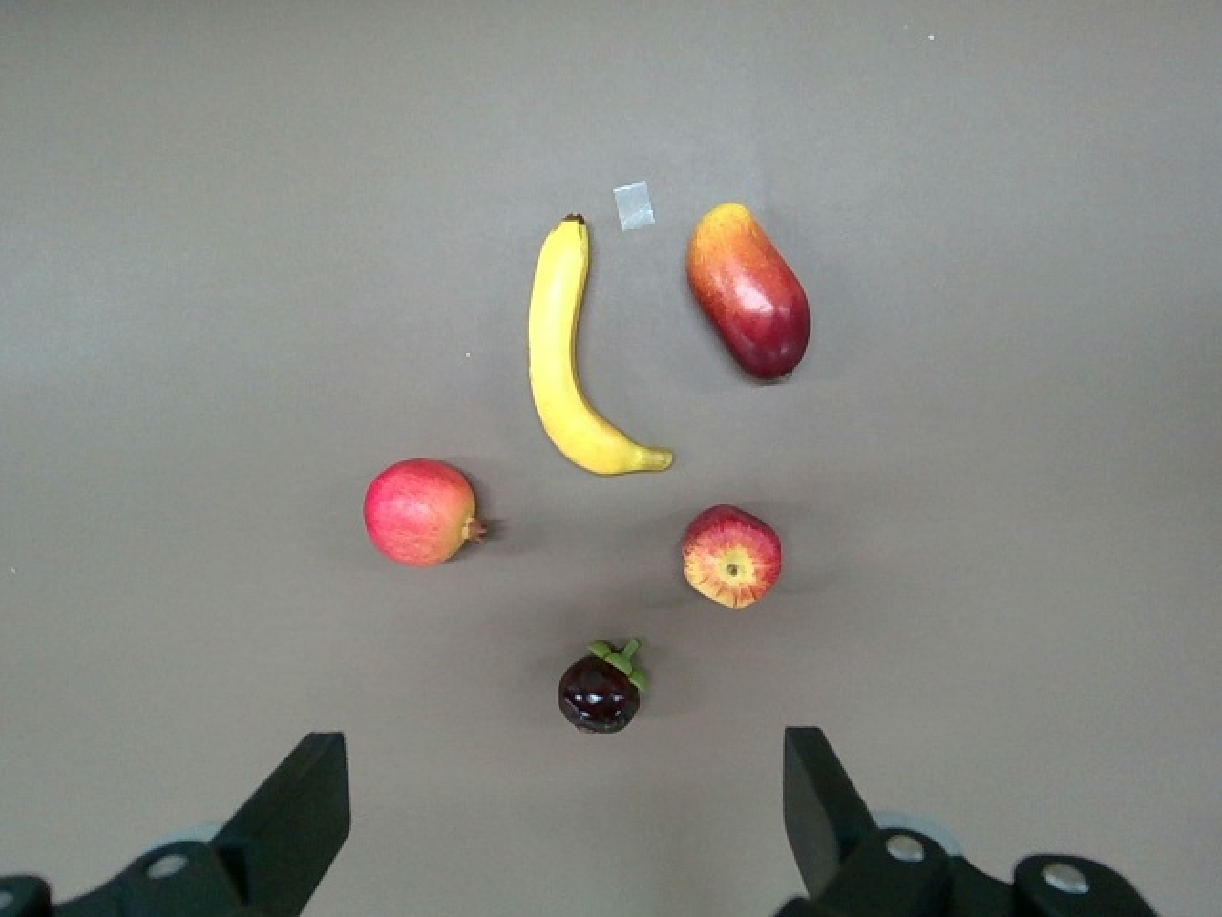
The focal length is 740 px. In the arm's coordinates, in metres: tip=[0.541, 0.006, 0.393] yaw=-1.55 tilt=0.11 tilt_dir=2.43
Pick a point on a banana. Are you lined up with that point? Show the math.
Banana: pixel (583, 434)
Spot straight below the gripper: (643, 460)
Offset right in the picture ≈ -0.042 m
Offset up in the picture ≈ 0.021 m
Picture right, in the arm's axes = (cos(yaw), sin(yaw)) = (cos(-1.55), sin(-1.55)) = (0.021, -1.000)
Picture up, in the arm's axes = (-sin(yaw), cos(yaw)) = (1.000, 0.021)
Move = offset right × picture right + offset up × picture up = -0.042 × (0.021, -1.000) + 0.021 × (1.000, 0.021) = (0.020, 0.042) m
Target = tip + move = (0.541, 0.006) + (0.020, 0.042) = (0.561, 0.048) m
Distance to move = √(0.020² + 0.042²) = 0.047 m
Lined up (within 0.02 m)? 0.047 ≥ 0.02, so no
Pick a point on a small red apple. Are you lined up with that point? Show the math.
Small red apple: pixel (732, 549)
Spot straight below the gripper: (643, 460)
Offset right in the picture ≈ 0.062 m
Offset up in the picture ≈ -0.055 m
Picture right, in the arm's axes = (cos(yaw), sin(yaw)) = (cos(-1.55), sin(-1.55)) = (0.021, -1.000)
Picture up, in the arm's axes = (-sin(yaw), cos(yaw)) = (1.000, 0.021)
Move = offset right × picture right + offset up × picture up = 0.062 × (0.021, -1.000) + (-0.055) × (1.000, 0.021) = (-0.054, -0.063) m
Target = tip + move = (0.541, 0.006) + (-0.054, -0.063) = (0.487, -0.057) m
Distance to move = √((-0.054)² + (-0.063)²) = 0.083 m
Lined up (within 0.02 m)? 0.083 ≥ 0.02, so no
